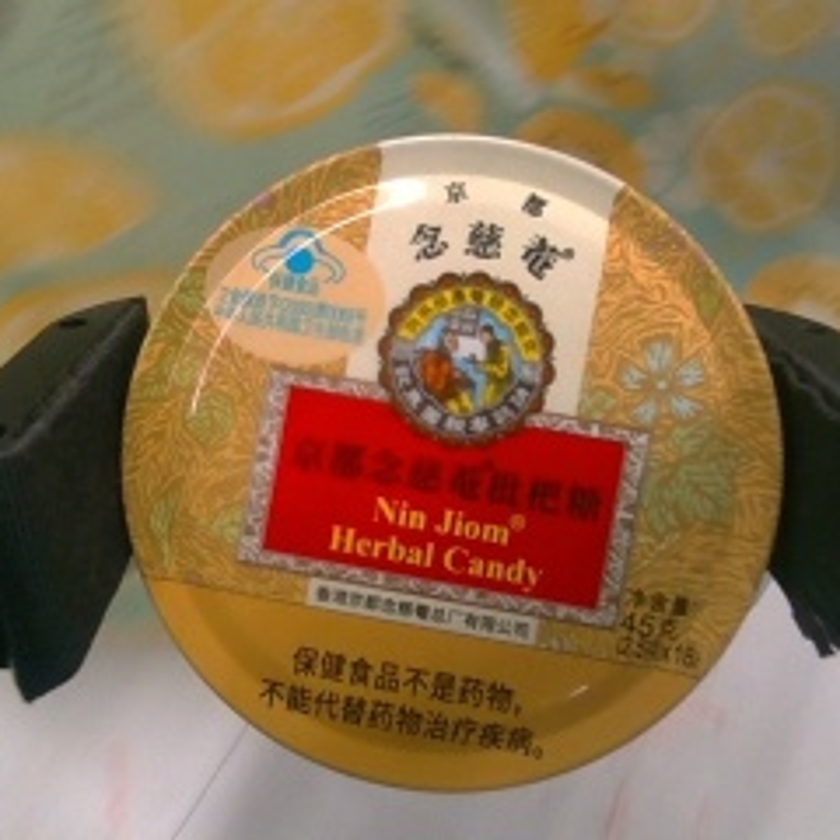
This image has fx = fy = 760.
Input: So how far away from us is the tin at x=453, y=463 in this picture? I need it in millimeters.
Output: 72 millimeters
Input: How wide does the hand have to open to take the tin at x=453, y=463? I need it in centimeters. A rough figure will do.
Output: 6 centimeters
